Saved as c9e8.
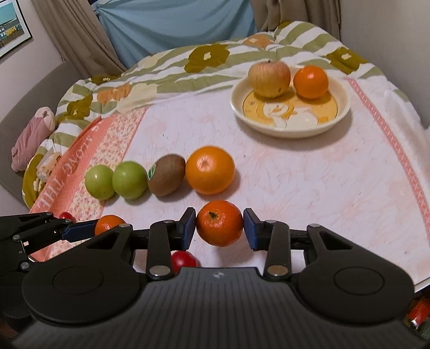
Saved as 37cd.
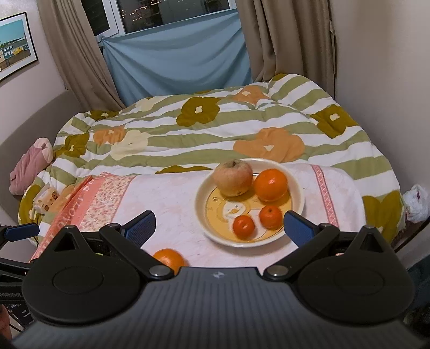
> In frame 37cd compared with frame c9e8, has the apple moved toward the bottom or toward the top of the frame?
toward the bottom
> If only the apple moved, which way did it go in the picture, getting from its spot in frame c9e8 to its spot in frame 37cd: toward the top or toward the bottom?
toward the bottom
